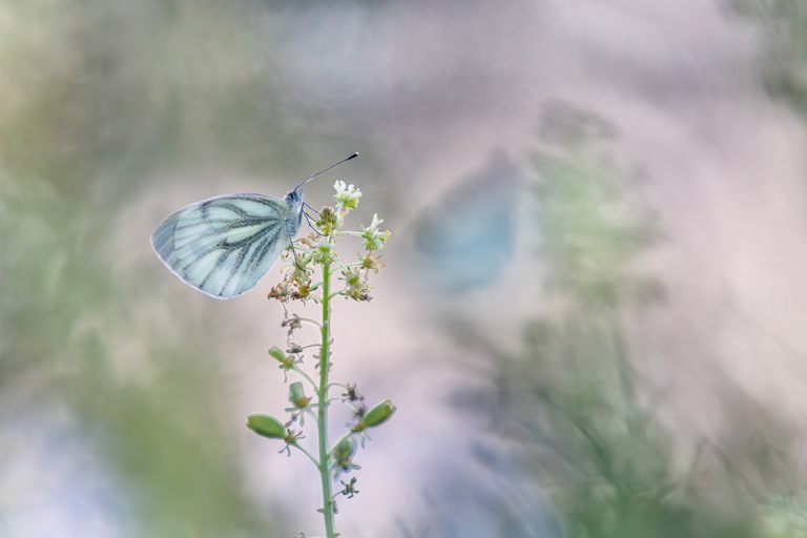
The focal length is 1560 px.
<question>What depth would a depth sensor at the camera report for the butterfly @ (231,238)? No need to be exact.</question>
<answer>Estimated at 30cm.</answer>
